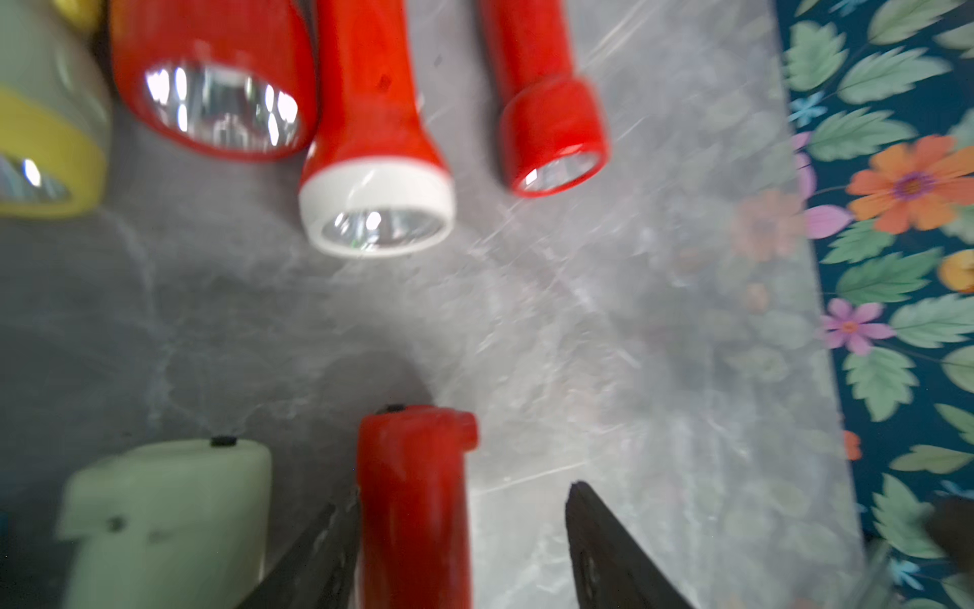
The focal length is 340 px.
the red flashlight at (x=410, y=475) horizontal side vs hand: left
